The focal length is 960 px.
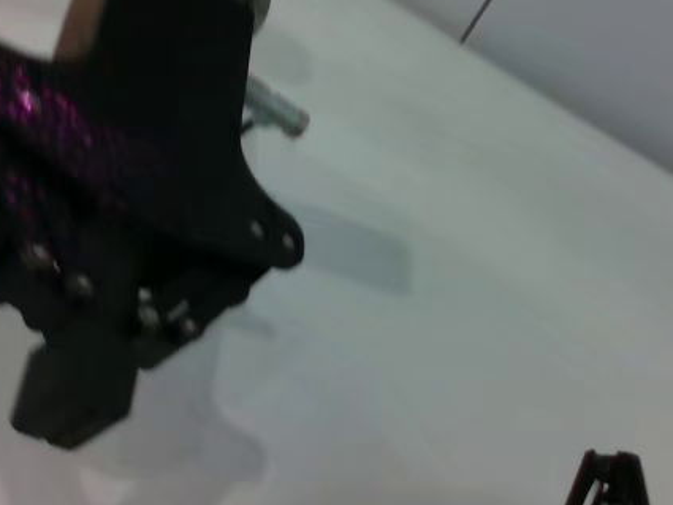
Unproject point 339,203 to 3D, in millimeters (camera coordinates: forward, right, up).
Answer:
(514, 2, 26)

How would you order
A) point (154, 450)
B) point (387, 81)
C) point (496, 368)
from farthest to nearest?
point (387, 81), point (496, 368), point (154, 450)

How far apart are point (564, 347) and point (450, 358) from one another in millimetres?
92

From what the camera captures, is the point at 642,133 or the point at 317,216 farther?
the point at 642,133

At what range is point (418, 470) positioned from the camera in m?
0.40

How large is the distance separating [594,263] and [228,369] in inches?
12.22

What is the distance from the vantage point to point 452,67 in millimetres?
713

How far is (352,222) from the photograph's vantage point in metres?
0.51

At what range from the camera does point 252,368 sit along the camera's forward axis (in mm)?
397

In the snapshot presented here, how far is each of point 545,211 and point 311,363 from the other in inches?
10.74

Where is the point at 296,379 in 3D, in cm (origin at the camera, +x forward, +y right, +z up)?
(40.5, -1.7, -5.3)

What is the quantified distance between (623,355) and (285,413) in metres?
0.25

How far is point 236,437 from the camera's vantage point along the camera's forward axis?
367mm

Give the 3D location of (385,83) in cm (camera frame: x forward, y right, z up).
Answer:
(64.4, 3.3, 11.4)

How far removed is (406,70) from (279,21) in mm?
98

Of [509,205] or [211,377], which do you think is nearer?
[211,377]

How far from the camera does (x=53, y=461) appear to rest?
1.058ft

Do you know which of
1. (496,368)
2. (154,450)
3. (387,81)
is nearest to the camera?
(154,450)

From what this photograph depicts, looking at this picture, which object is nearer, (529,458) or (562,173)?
(529,458)

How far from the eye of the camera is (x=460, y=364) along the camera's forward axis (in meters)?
0.47

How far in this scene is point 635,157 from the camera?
2.495 feet

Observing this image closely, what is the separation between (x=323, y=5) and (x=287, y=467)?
40.3cm

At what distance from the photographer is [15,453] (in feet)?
1.04
